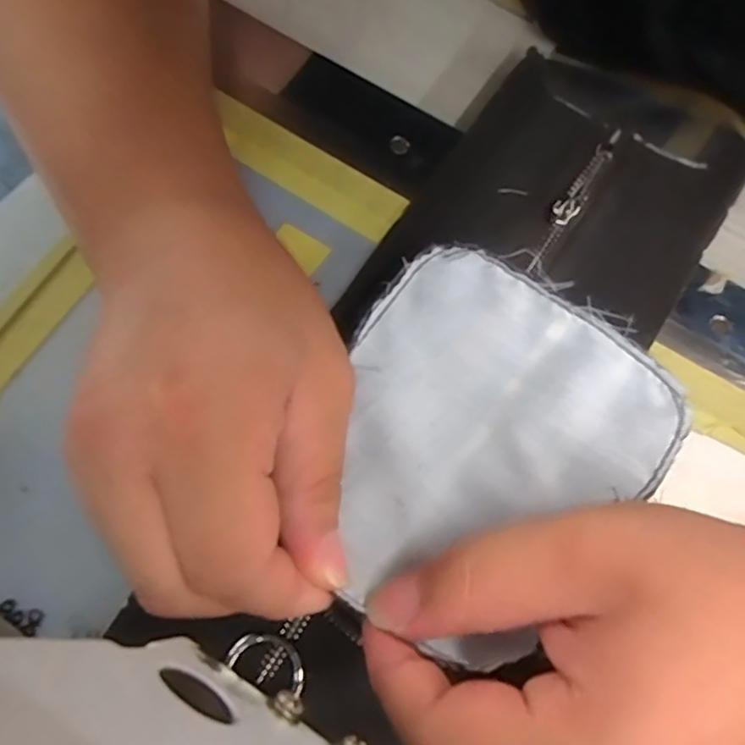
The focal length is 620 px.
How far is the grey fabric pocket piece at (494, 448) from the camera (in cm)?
21.2
